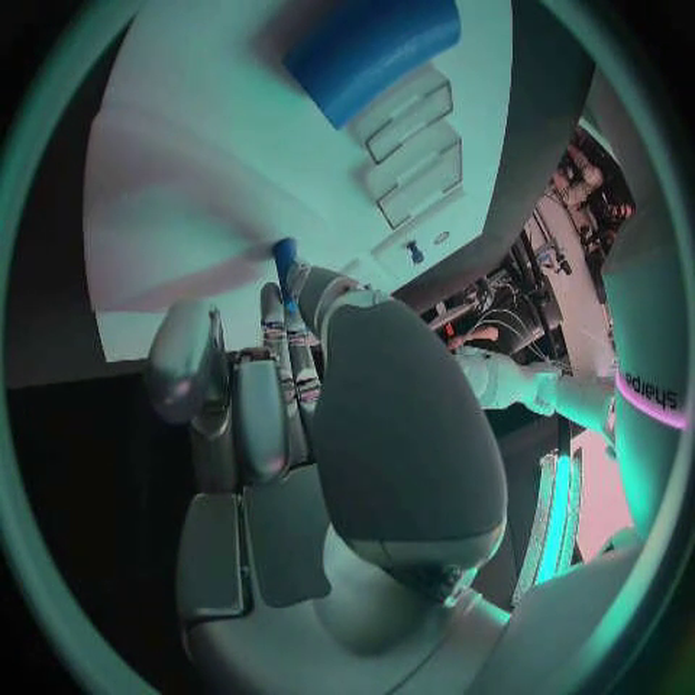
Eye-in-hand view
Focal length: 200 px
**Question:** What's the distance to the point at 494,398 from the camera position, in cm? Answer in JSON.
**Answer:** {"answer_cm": 35.4}

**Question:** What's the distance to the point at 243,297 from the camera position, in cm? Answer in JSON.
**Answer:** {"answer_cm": 17.2}

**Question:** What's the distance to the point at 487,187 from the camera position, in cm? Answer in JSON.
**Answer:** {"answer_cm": 15.9}

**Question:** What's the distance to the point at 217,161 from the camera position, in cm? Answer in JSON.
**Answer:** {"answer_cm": 6.8}

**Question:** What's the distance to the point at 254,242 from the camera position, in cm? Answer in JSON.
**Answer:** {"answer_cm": 12.4}

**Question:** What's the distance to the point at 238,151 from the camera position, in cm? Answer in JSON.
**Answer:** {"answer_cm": 6.9}

